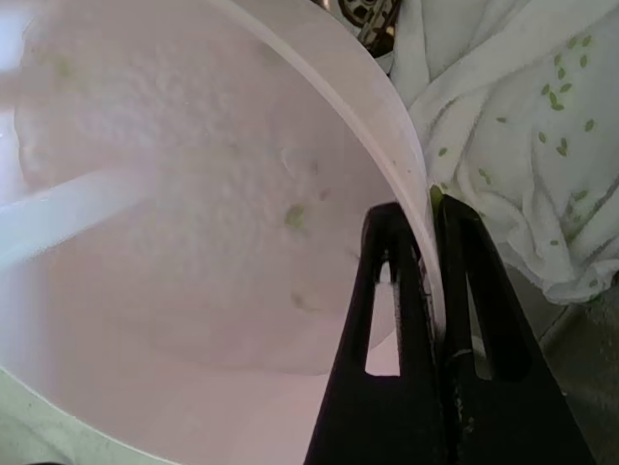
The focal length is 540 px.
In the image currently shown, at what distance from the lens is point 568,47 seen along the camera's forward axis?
359mm

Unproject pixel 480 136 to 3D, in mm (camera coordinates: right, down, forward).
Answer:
(135, -76, 414)

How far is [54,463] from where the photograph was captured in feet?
1.589

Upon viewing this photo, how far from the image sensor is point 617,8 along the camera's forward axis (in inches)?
13.33

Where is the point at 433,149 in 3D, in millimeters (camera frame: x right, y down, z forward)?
(103, -69, 440)

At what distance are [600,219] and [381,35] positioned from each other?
0.736 feet

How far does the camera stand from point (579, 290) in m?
0.423

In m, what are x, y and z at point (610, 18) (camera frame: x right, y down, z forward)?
(0.202, -0.144, 0.342)

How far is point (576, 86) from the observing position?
0.364 metres

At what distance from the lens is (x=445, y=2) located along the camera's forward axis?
40.4 cm

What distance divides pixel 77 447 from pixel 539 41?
481mm

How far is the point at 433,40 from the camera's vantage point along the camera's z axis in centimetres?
41.9

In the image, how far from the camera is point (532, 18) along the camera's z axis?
0.362 m

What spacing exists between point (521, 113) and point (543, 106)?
0.017 meters

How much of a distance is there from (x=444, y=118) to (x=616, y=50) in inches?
5.24

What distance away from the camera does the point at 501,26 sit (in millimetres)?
384
